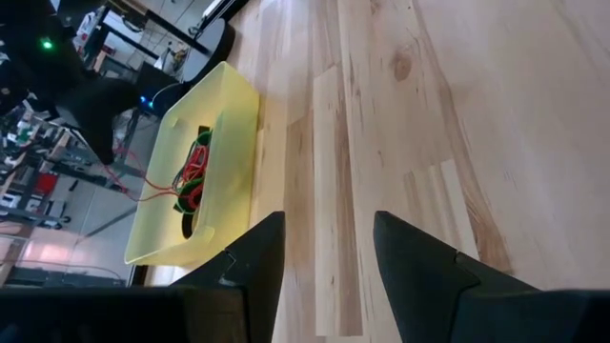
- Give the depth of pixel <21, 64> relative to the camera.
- About 25 cm.
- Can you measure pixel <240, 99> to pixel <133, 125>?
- My estimate is 358 cm.
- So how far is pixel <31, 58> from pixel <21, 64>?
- Best guess: 1 cm.
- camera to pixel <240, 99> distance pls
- Its depth is about 42 cm.
